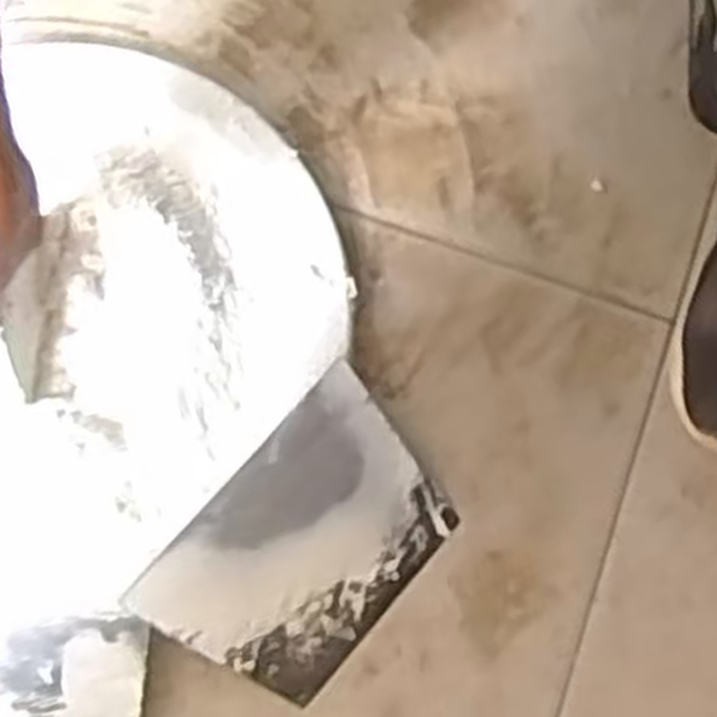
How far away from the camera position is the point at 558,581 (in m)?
0.552

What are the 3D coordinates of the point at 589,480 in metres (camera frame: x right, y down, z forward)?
(0.117, 0.061, 0.562)

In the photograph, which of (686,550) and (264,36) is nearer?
(686,550)

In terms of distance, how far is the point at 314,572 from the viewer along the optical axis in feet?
1.767

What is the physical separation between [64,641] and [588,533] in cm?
25.6

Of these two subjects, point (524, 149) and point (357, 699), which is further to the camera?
point (524, 149)

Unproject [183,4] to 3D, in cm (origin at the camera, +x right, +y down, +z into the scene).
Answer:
(-9.9, -20.1, 62.4)

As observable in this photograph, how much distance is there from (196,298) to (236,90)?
5.32 inches

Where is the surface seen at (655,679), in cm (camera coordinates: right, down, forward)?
(14.4, 15.5, 54.5)

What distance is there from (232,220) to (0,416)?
0.498ft

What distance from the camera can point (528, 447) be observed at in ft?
1.855

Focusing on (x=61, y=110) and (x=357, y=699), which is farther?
(x=61, y=110)

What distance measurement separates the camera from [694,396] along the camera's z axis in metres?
0.539

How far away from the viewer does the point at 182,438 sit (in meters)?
0.548

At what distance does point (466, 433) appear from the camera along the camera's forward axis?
0.567 metres

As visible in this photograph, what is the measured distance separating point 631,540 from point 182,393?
0.233 meters

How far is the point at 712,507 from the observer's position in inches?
22.03

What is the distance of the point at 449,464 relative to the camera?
0.564 meters

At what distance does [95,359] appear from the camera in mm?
549

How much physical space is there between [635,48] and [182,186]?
0.269 meters

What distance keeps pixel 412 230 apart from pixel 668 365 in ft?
0.496
